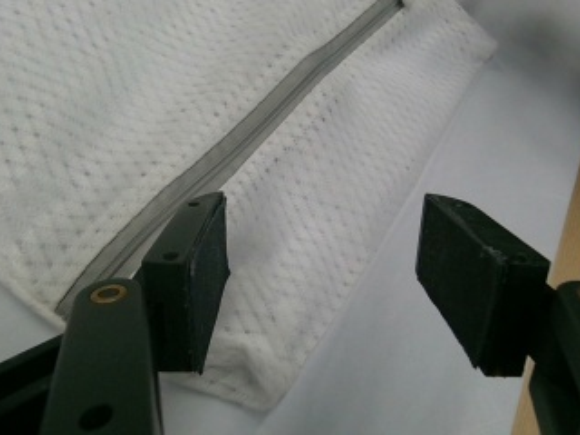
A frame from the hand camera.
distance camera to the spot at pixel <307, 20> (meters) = 0.207
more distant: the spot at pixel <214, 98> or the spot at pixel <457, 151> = spot at pixel <457, 151>
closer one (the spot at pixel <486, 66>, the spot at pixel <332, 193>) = spot at pixel <332, 193>
